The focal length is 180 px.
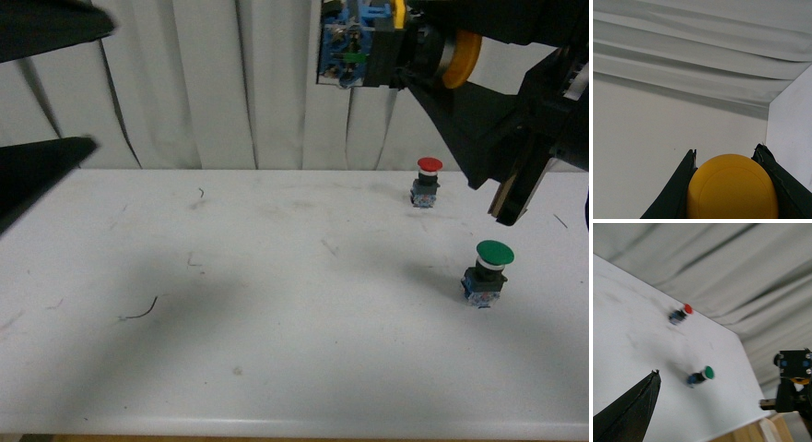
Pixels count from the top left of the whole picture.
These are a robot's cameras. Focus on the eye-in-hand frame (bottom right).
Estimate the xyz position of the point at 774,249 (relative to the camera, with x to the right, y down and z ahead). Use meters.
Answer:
(0.228, -0.263, 0.560)

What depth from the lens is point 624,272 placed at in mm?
539

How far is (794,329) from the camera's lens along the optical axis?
104.1cm

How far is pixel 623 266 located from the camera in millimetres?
523

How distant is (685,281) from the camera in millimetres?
610

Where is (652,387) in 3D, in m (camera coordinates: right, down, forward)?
(-0.025, 0.027, 0.091)

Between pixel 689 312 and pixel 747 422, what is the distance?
46.7 cm

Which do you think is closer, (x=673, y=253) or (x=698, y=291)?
(x=673, y=253)

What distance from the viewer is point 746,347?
1136 millimetres

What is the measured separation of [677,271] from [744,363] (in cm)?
62.9

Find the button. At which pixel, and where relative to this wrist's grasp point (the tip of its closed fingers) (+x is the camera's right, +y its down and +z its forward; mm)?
[708, 372], offset (1, 84, 381)

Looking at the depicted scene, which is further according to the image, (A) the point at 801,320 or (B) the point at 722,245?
(A) the point at 801,320

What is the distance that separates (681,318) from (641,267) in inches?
7.26

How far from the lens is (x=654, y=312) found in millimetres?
557

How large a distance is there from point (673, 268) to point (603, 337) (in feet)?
0.944

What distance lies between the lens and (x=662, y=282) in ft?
1.962

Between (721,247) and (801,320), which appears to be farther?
(801,320)

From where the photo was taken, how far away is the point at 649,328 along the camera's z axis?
19.70 inches
